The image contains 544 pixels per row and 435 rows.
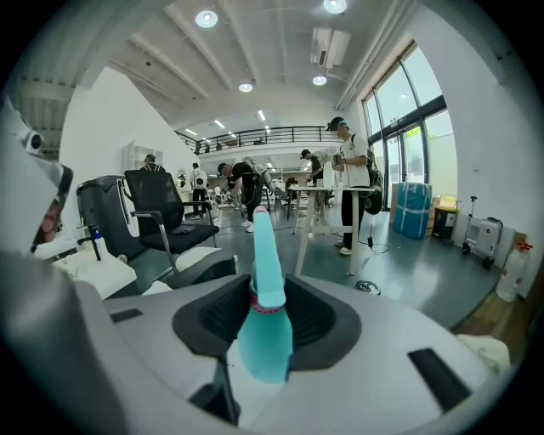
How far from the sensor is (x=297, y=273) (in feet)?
3.343

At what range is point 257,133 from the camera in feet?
17.807

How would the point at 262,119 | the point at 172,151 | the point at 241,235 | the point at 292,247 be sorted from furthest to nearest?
the point at 262,119, the point at 172,151, the point at 241,235, the point at 292,247

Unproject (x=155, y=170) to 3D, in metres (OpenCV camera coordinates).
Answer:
(-1.030, -0.392, 0.880)

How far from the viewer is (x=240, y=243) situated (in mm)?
1718

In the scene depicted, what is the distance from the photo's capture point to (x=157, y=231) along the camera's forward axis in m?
0.824

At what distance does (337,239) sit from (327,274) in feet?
2.909

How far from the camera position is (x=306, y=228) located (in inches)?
36.95

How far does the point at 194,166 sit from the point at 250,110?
386.5 cm

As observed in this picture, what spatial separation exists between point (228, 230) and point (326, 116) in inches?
243.17

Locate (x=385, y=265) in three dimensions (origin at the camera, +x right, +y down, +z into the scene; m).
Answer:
(1.160, 0.523, 1.002)

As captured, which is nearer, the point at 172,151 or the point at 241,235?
the point at 241,235

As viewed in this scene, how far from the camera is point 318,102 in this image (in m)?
4.462

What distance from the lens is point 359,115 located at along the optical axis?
3.475 meters

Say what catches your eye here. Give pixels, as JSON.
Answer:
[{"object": "bottle", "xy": [265, 336]}]

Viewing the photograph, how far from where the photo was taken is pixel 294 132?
16.913 feet

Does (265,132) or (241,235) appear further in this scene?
(265,132)

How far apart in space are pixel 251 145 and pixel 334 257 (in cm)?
571.0
